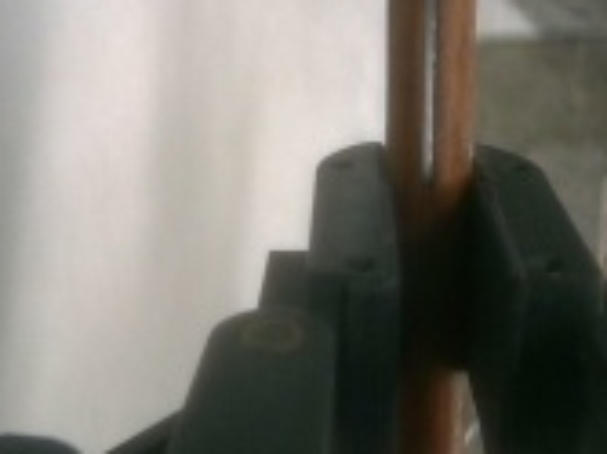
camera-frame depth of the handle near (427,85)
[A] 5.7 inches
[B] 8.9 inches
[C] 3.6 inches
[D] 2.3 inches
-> C
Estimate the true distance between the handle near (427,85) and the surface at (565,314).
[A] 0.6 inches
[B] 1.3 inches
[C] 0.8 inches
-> B
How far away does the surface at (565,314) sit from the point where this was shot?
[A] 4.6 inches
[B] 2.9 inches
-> B
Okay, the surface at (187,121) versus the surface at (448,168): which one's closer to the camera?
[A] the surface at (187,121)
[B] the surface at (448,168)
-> B
